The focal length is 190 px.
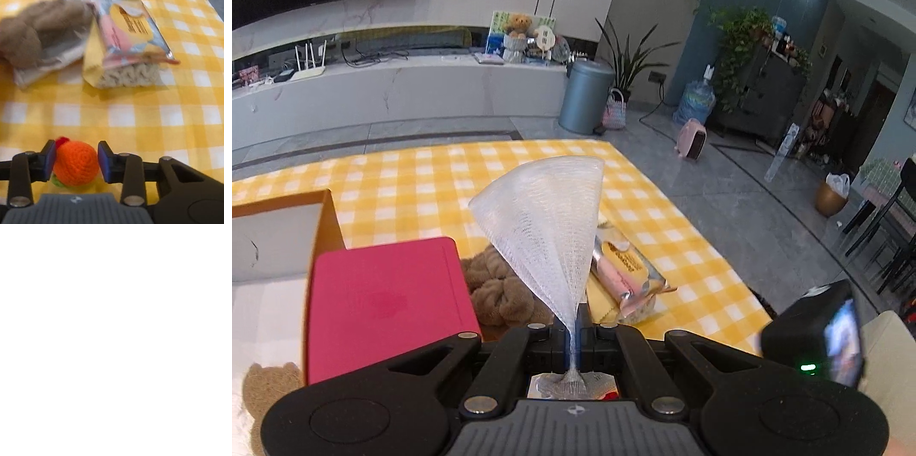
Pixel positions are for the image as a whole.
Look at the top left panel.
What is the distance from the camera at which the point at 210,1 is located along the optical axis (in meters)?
1.13

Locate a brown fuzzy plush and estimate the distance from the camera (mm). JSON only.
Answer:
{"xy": [39, 33], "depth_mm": 202}

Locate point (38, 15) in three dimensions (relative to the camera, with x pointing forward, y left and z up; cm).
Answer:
(20.0, 8.4, 11.6)

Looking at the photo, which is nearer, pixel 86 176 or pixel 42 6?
pixel 86 176

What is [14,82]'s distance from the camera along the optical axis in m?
0.23

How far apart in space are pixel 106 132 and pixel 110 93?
0.161 ft

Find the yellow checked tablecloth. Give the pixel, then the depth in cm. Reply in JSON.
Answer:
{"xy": [158, 111], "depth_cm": 23.6}

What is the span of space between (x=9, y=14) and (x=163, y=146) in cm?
33.4

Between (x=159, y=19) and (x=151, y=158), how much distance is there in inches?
9.34

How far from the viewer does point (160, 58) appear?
20.6 centimetres

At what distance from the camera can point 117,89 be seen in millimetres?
240

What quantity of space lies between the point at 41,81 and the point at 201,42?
268mm

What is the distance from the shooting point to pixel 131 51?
19.1 centimetres

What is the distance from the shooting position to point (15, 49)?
0.18 meters

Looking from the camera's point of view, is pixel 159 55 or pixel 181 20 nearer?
pixel 159 55

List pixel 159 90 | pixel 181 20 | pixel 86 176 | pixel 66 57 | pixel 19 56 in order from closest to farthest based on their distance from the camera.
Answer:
pixel 86 176 < pixel 19 56 < pixel 66 57 < pixel 159 90 < pixel 181 20

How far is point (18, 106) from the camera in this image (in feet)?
0.71

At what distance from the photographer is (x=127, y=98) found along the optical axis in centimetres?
23.7

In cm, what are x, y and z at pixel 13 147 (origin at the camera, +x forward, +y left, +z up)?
(19.7, 10.9, -4.2)

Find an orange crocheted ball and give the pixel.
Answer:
(76,165)

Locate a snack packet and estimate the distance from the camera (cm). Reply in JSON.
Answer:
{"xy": [130, 28], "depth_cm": 20.6}
